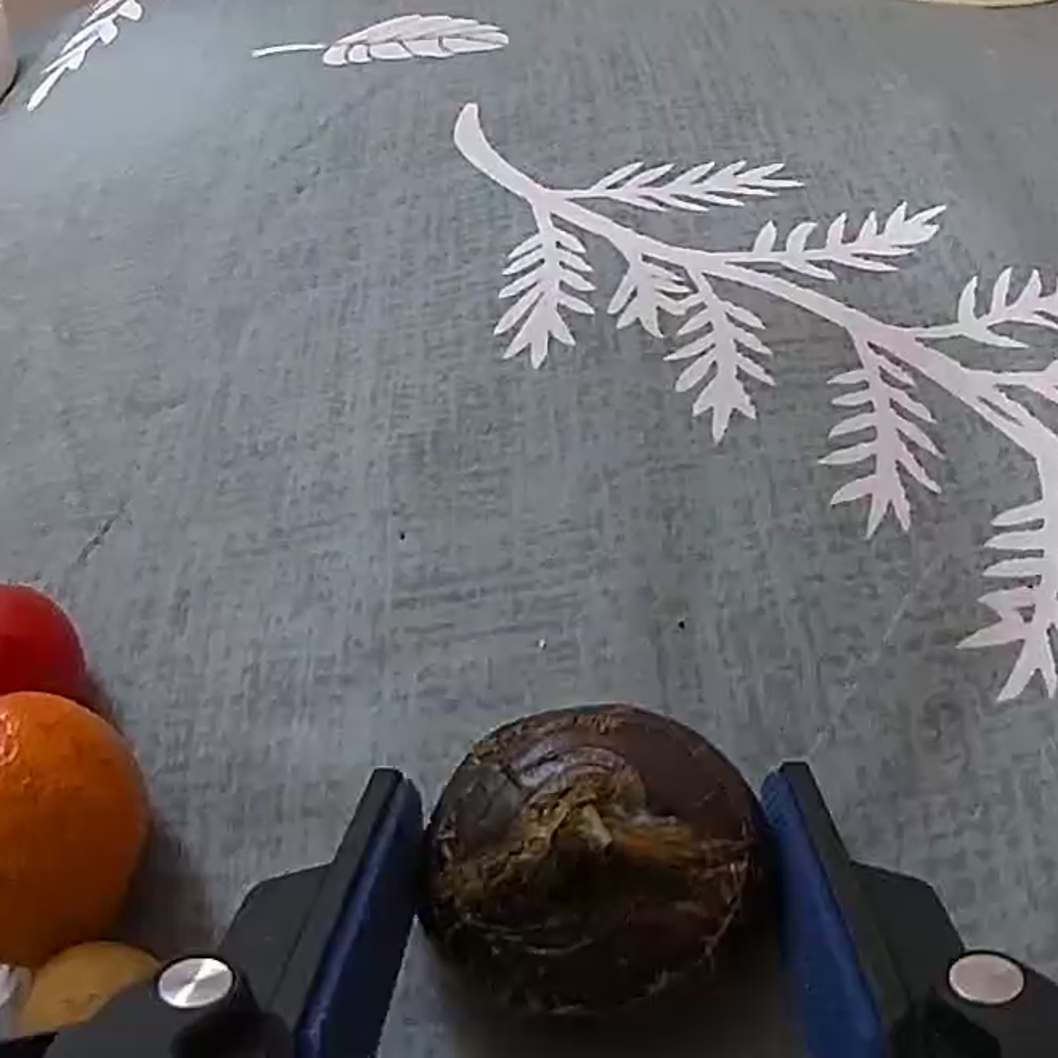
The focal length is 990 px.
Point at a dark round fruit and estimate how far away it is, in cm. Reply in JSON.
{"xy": [594, 840], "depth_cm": 10.0}
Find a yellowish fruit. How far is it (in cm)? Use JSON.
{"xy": [95, 970], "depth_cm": 10.6}
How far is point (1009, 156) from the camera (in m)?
0.213
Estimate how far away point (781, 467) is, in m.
0.163
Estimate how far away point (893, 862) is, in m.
0.119
